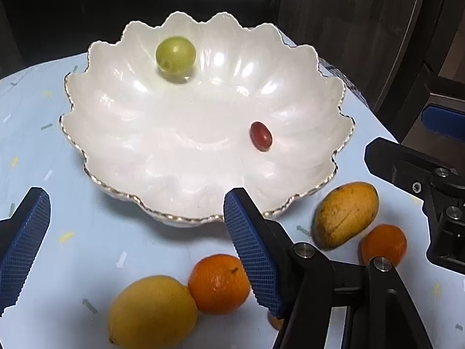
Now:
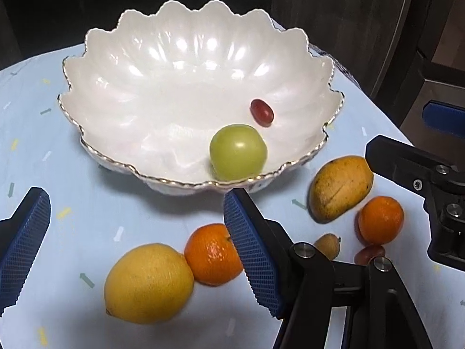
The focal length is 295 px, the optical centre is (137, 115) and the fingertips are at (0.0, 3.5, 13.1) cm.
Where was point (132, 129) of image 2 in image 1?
[135, 149]
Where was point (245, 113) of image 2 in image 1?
[246, 135]
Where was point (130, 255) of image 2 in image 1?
[133, 287]
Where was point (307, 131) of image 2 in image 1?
[316, 157]
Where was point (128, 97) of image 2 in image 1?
[132, 115]
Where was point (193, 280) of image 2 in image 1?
[196, 310]
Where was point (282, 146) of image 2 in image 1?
[289, 171]
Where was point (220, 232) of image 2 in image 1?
[225, 264]
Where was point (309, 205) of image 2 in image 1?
[314, 233]
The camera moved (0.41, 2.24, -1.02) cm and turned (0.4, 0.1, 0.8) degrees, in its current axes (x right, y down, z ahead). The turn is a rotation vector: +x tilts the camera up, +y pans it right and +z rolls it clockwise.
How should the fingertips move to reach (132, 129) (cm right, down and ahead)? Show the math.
Same point in image 1: (135, 149)
Lens distortion: small
With the camera's turn undone = (135, 149) rotated by (-0.4, -0.1, -0.8) degrees = (135, 151)
Parallax in y = 151 - 129 = 22 px
Pixels from centre = 151 - 115 = 36 px
Depth = (focal length * move down - pixels from centre * move ahead) / parallax = (295 * 2.24 - 36 * (-1.02)) / 22 = (660.8 - (-36.72)) / 22 = 697.52 / 22 = 31.7 cm
Right of the camera = (x - centre x) * depth / focal length = (132 - 137) * 31.7 / 295 = -0.5 cm
Down from the camera = (y - centre y) * depth / focal length = (129 - 115) * 31.7 / 295 = 1.5 cm
From the fingertips = (right, down, depth) - fingertips = (-0.5, 1.5, 31.7) - (0.0, 3.5, 13.1) = (-0.5, -2.0, 18.6) cm
Between the fingers? no
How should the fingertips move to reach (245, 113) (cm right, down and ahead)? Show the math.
Same point in image 1: (246, 135)
Lens distortion: too large to triangulate
Depth by eye ~ 31.0 cm
Right of the camera ~ 12.0 cm
Down from the camera ~ -0.3 cm
From the fingertips = (right, down, depth) - fingertips = (12.0, -0.3, 31.0) - (0.0, 3.5, 13.1) = (12.0, -3.8, 17.9) cm
Between the fingers? no
